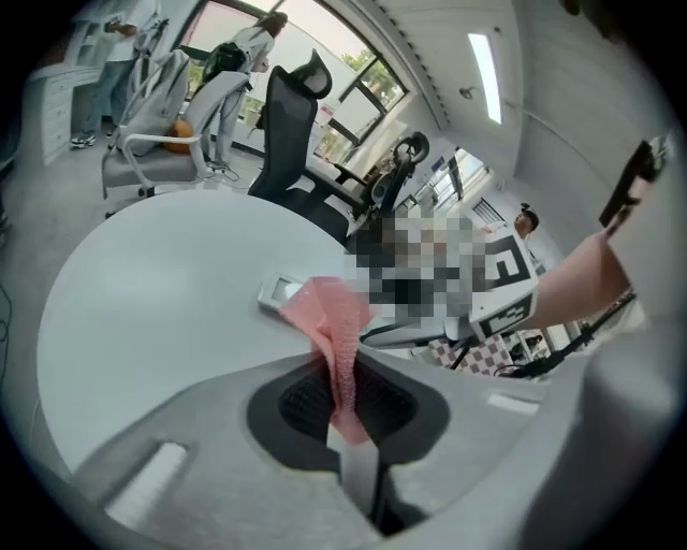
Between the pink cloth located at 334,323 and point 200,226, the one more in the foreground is the pink cloth located at 334,323.
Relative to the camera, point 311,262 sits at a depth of 27.5 cm.
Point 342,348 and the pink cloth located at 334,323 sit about 1.6 cm from each other.
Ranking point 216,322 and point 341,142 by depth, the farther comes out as point 341,142.
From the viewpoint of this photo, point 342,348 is 9.3 cm away.
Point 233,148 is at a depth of 179.8 cm.
